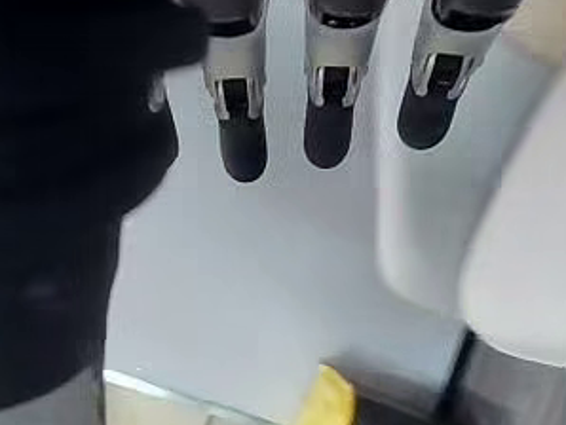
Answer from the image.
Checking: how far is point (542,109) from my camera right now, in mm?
935 millimeters

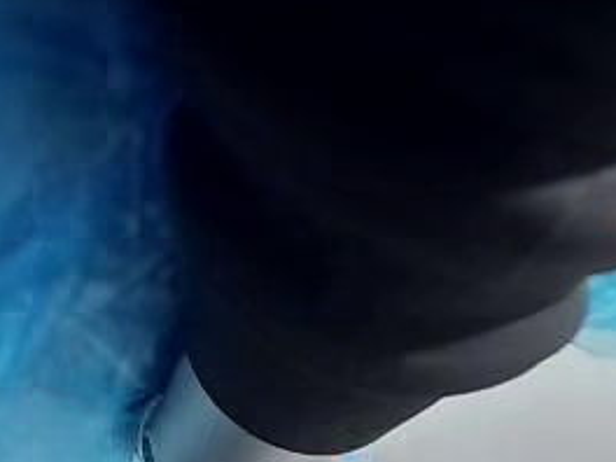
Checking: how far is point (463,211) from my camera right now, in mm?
110 millimeters

